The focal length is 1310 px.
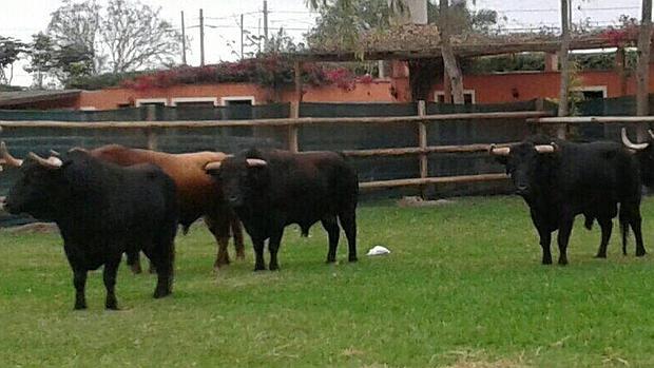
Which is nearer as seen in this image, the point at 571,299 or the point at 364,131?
the point at 571,299

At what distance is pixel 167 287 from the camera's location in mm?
12258

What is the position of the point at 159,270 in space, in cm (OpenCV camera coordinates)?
(-156, 81, 1223)

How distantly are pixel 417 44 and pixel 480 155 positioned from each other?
5070mm

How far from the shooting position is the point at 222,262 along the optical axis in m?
14.8

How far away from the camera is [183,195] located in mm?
14617

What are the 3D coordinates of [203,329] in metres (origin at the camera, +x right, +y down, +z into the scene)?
(-0.95, 1.11, 10.02)

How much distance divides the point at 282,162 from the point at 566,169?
3133 millimetres

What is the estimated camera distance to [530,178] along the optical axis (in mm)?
13695

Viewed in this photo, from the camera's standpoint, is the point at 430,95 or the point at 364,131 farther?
the point at 430,95

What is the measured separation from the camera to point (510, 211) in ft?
71.6

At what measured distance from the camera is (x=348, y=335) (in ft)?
31.3

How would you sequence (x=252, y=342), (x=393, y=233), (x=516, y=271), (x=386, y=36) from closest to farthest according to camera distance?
(x=252, y=342)
(x=516, y=271)
(x=393, y=233)
(x=386, y=36)

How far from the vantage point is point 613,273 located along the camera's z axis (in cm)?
1277

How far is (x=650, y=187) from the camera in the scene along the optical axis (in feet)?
54.3

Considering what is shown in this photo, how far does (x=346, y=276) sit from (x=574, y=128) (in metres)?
12.7

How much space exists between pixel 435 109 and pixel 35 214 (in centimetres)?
1439

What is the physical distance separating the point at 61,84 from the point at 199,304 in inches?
1732

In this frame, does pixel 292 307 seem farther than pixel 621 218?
No

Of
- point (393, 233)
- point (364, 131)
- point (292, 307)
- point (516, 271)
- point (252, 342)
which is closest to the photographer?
point (252, 342)

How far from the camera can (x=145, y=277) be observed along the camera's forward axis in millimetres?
13992

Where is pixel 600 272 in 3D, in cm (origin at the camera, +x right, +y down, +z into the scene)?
(270, 87, 1292)

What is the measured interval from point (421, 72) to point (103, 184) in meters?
22.7
